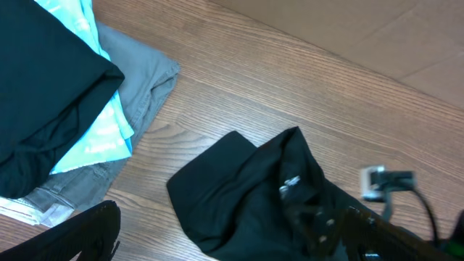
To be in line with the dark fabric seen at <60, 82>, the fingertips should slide 18.5 cm to the left.
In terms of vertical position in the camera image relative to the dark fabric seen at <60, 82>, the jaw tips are further down.
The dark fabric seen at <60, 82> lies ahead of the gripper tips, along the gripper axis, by 17.6 cm.
